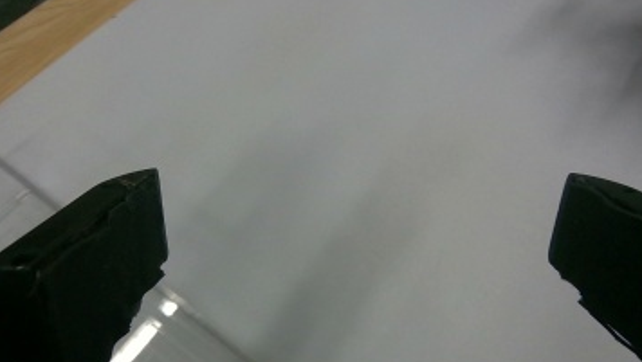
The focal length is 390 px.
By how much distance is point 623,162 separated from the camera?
0.283m

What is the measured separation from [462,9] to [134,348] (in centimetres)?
36.5

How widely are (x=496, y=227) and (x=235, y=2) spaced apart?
0.940 ft

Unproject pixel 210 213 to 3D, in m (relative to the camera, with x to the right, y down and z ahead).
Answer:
(-0.074, 0.022, 0.263)

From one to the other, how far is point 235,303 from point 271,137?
0.118 m

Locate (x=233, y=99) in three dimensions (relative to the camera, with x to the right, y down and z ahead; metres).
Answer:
(-0.068, -0.063, 0.303)

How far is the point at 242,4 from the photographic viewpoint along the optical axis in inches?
13.65

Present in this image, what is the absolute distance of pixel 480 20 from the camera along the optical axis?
34.2 cm

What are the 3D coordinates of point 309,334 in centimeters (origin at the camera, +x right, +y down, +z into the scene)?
(-0.7, 9.0, 23.3)

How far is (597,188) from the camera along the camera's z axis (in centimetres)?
7.6

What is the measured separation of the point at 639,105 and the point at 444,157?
0.168 meters

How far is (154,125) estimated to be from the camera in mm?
292

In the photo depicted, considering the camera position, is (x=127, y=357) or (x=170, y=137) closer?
(x=127, y=357)

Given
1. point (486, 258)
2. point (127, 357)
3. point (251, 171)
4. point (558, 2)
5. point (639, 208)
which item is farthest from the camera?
point (558, 2)

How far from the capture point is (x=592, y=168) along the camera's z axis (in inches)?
11.07

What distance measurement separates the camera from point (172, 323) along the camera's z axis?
0.234 m

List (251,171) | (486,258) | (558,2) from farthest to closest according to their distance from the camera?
(558,2)
(251,171)
(486,258)

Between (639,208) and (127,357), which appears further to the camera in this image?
(127,357)

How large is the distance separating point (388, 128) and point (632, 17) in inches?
10.11

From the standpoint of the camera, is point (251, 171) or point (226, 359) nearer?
point (226, 359)

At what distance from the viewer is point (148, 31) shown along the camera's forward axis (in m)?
0.331

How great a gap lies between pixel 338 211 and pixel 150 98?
17.1 cm

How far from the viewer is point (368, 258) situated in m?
0.252
